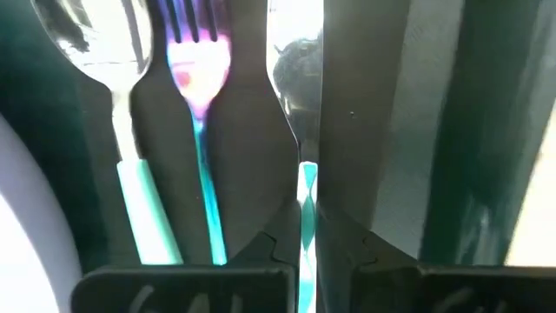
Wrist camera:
The photo places the spot at (478, 78) at a depth of 0.092 m.
Comparing the spot at (392, 96) and the spot at (206, 230), the smaller distance from the camera belongs to the spot at (392, 96).
The spot at (215, 181) is at a depth of 0.120 m.
Seen from the camera, the spot at (16, 232) lies at a depth of 0.097 m.
Measured from the camera, the spot at (312, 111) is 0.105 m away.
The spot at (420, 103) is at a depth of 0.100 m.
Straight-line distance, the spot at (215, 181) to the spot at (16, 232): 0.070 m.
